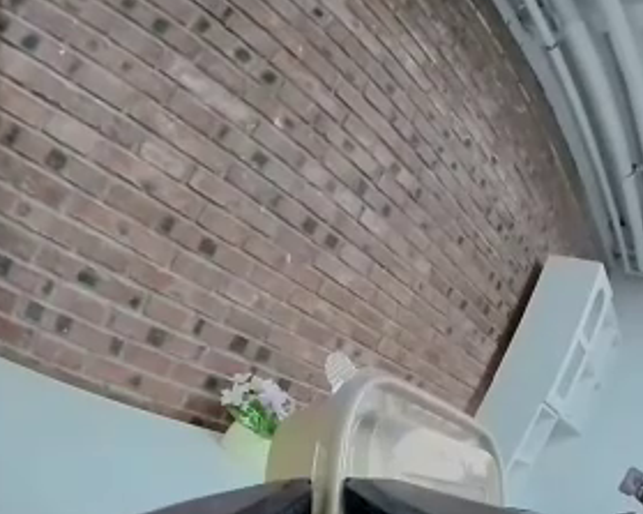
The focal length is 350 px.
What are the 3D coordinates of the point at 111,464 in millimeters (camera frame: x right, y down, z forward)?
(-366, 344, 479)

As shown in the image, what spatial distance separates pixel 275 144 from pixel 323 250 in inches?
11.71

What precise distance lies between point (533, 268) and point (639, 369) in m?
1.161

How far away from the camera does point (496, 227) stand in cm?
132.9

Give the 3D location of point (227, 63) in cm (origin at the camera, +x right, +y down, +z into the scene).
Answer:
(-21.4, -44.5, 74.7)

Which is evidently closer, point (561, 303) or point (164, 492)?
point (164, 492)

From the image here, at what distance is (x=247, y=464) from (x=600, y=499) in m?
2.062

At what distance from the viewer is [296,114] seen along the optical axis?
84.7cm

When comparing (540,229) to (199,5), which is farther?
(540,229)

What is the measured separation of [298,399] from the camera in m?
0.937

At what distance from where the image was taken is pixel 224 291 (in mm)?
803

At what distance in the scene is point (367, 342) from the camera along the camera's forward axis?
1.044 metres

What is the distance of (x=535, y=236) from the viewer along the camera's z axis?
59.62 inches

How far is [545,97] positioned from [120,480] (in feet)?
6.783

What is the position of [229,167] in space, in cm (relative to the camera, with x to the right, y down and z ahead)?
(-20.8, -20.7, 77.9)

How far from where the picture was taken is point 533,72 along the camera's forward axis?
1.386 m

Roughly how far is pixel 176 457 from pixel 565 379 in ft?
4.875

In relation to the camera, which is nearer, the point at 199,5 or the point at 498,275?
the point at 199,5

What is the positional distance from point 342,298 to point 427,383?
55.8 centimetres

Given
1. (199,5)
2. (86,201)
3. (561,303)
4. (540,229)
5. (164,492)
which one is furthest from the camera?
(540,229)

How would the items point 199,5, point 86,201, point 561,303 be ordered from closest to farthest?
1. point 86,201
2. point 199,5
3. point 561,303

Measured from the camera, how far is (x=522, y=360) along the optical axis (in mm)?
1300

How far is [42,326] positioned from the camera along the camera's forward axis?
0.601m
